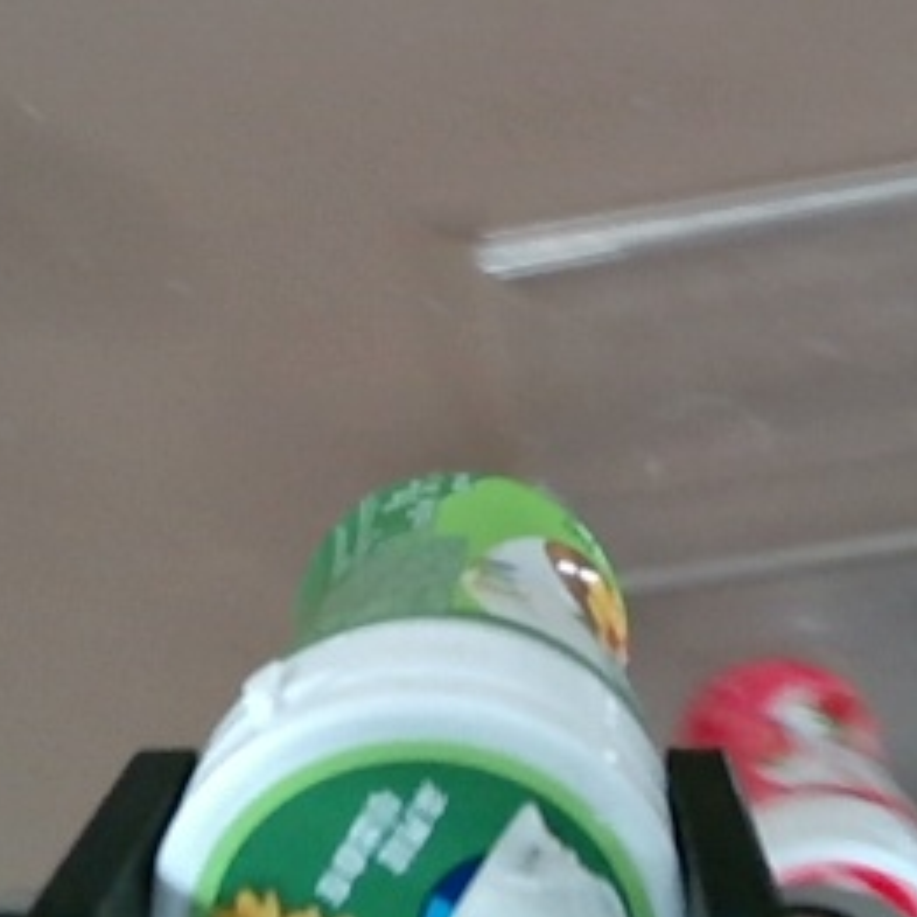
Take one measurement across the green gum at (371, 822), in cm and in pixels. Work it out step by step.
True span: about 4.9 cm
Endpoints: (169, 822), (670, 822)
Apparent span = 670 - 169 = 501 px
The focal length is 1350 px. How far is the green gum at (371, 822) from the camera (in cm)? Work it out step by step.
Distance = focal length * true span / apparent span = 1350 * 4.9 / 501 = 13.2 cm
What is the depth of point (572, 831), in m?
0.129
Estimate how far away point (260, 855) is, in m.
0.130
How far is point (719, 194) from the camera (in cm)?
41.2
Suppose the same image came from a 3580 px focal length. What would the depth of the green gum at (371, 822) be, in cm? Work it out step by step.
Distance = focal length * true span / apparent span = 3580 * 4.9 / 501 = 35.0 cm
